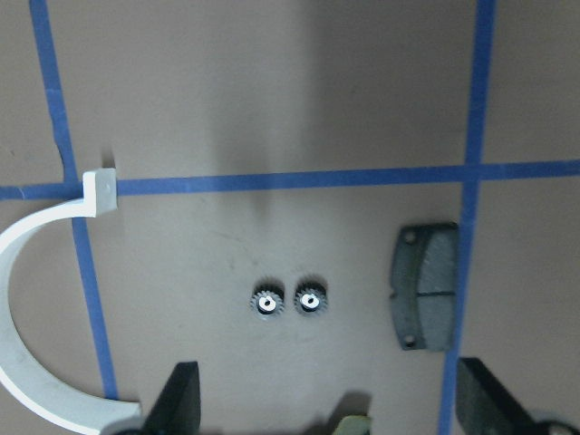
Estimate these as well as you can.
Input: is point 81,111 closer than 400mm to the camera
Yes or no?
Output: yes
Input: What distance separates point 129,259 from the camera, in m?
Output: 0.271m
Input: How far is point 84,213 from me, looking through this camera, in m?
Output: 0.237m
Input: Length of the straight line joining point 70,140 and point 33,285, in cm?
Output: 10.4cm
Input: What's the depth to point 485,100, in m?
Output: 0.237m
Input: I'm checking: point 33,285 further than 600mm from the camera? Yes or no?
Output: no
